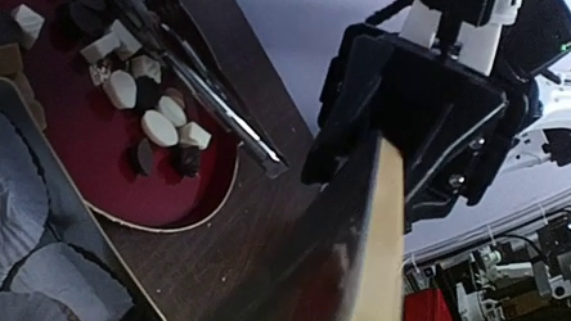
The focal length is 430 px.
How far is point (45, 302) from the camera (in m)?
0.21
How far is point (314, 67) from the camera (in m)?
0.79
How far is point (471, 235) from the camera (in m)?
0.77
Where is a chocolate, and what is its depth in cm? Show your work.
Pixel: (140, 154)
Opposite edges: (141, 139), (141, 175)
Size in pixels = 175 − 139 = 36 px
Actual size ≈ 3.0 cm
Distance = focal length × actual size ÷ size in pixels = 430 × 3.0 ÷ 36 = 35.8 cm
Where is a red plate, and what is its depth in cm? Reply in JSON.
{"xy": [91, 135], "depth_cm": 32.8}
